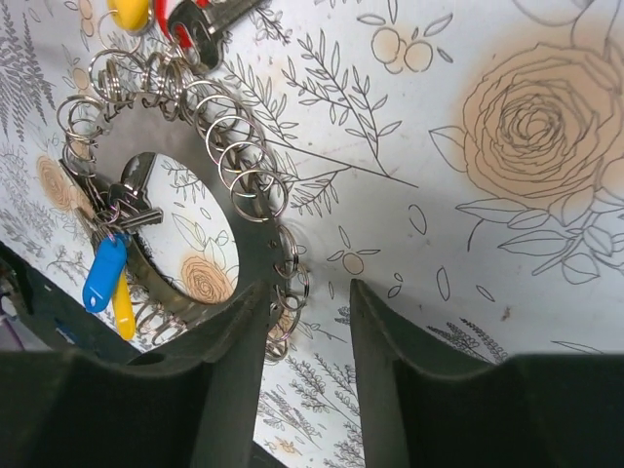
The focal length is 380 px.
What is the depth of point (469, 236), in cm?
12.1
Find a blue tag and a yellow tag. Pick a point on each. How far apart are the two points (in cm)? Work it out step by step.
Blue tag: at (111, 255), depth ≈ 22.2 cm
Yellow tag: at (131, 17), depth ≈ 15.3 cm
Offset in the image plane ≈ 10.9 cm
Depth offset = 22.2 - 15.3 = 6.9 cm
Straight-line distance = sqrt(offset in the image plane^2 + depth offset^2) = sqrt(10.9^2 + 6.9^2) = 12.9 cm
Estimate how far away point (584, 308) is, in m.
0.110
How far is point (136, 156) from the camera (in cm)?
19.0
